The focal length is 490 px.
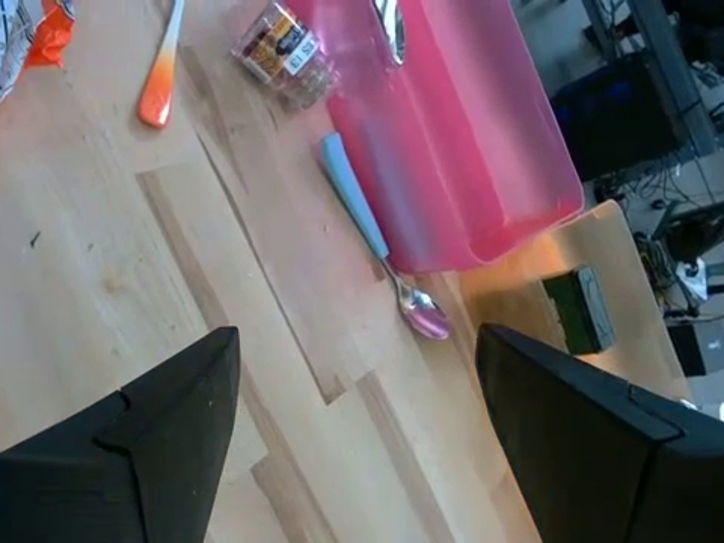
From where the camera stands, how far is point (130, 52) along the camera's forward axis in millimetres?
245

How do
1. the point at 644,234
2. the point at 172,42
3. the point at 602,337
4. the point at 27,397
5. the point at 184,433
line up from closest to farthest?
the point at 184,433
the point at 27,397
the point at 172,42
the point at 602,337
the point at 644,234

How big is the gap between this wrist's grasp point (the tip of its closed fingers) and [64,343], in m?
0.154

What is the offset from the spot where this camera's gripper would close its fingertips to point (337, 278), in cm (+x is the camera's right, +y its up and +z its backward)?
(-1.8, 1.4, -19.6)

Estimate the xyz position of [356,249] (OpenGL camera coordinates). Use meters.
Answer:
(-0.004, 0.014, -0.323)

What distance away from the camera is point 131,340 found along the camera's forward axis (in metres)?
0.214

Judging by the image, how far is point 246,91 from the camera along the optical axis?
29.1 cm

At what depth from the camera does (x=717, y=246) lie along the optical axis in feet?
9.995

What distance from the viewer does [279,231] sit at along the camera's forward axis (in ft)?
0.932

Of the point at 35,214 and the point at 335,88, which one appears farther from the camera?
the point at 335,88

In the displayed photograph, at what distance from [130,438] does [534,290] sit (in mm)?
324

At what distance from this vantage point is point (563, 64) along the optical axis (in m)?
2.989

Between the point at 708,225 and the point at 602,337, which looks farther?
the point at 708,225

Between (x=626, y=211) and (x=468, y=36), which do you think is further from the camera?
(x=626, y=211)

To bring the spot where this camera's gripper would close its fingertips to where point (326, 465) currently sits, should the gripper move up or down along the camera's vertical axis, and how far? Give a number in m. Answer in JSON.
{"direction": "down", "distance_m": 0.089}

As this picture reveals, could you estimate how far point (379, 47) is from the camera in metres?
0.289

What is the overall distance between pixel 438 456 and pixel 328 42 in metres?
0.279

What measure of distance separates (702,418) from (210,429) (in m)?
0.074

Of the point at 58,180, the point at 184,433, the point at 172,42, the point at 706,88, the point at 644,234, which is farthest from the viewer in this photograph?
the point at 644,234

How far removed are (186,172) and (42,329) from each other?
4.12 inches

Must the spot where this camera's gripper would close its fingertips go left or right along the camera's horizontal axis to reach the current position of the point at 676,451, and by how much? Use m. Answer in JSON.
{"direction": "right", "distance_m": 0.036}

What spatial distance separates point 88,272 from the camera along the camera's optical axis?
20.8 cm

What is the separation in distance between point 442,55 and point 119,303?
36.5 cm

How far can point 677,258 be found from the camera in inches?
123.51

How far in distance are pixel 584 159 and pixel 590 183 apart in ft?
0.804

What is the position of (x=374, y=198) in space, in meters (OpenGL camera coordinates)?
(0.008, 0.048, -0.324)

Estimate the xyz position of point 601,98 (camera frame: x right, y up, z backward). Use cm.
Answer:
(117.2, 85.2, -249.3)
